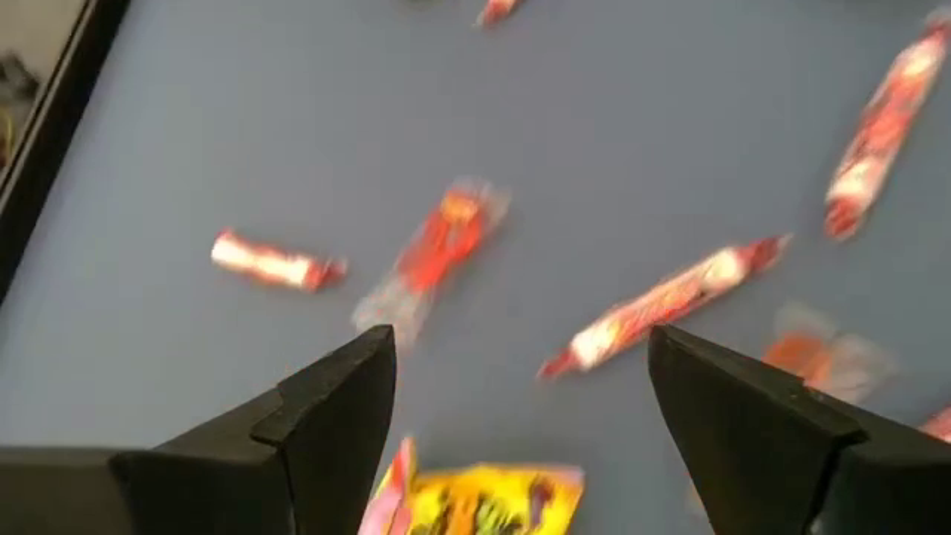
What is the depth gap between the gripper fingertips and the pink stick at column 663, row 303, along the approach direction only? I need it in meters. The pink stick at column 663, row 303: 0.056 m.
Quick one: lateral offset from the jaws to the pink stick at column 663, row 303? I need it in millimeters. From here, 53 mm right.
